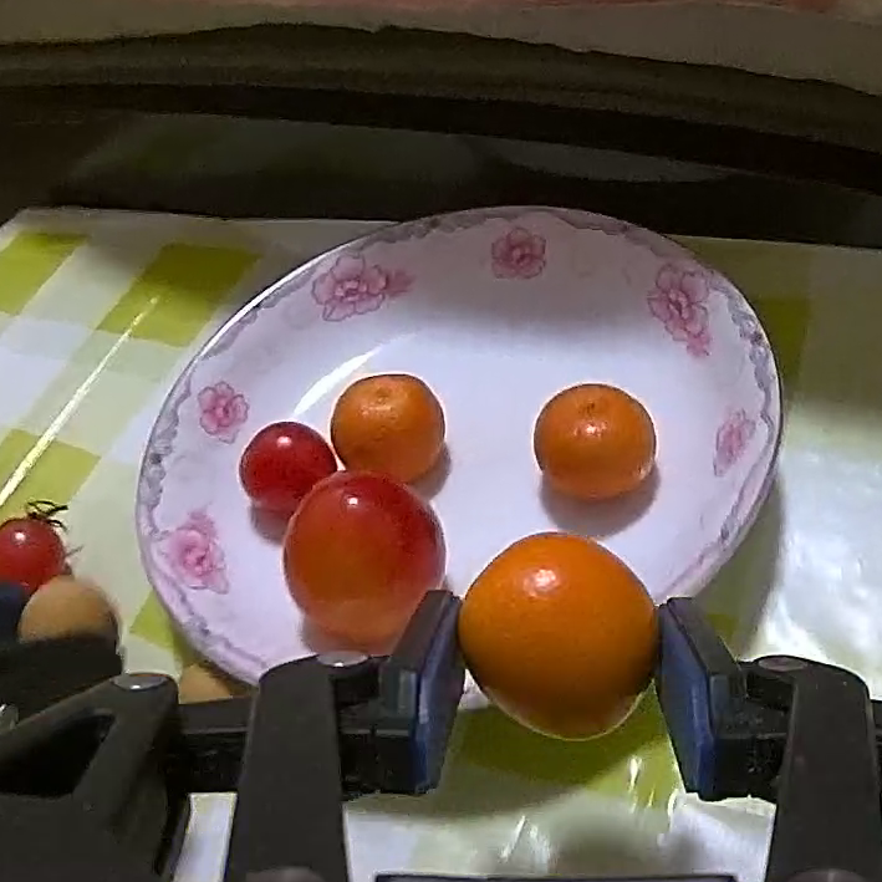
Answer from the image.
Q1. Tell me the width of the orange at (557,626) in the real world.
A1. ~3.0 cm

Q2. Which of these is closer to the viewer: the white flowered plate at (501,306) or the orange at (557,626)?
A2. the orange

